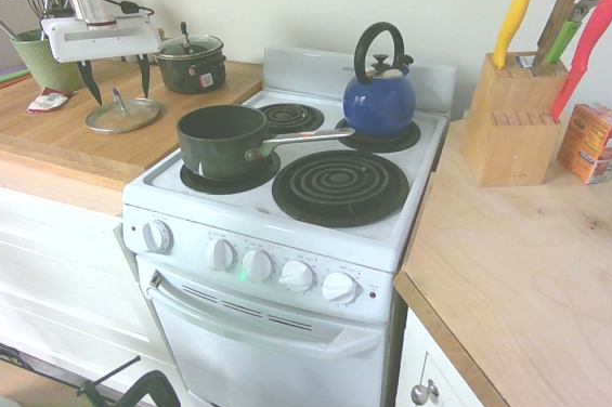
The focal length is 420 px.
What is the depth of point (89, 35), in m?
0.817
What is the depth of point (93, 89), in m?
0.867
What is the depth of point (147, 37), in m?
0.851
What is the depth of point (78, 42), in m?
0.815
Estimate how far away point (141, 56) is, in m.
0.870
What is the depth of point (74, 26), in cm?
80.0
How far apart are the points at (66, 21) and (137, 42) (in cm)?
12.3
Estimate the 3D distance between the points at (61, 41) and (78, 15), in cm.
6.5
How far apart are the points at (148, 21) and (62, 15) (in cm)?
15.3
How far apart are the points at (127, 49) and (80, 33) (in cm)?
8.3
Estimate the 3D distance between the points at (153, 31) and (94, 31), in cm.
10.6
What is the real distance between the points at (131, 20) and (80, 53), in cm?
12.1
